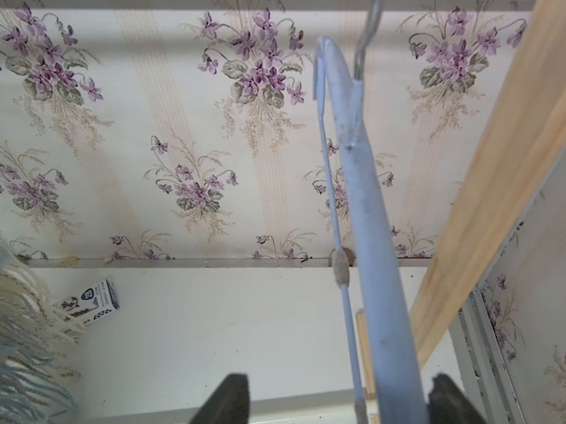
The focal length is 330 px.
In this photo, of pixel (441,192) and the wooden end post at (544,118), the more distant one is pixel (441,192).
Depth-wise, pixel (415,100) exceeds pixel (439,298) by 17.8 centimetres.
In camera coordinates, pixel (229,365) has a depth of 44.5 centimetres.
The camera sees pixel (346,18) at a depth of 31.1 centimetres.
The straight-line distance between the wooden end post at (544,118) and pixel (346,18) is 26.6 centimetres.
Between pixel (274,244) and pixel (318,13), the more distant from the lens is pixel (274,244).
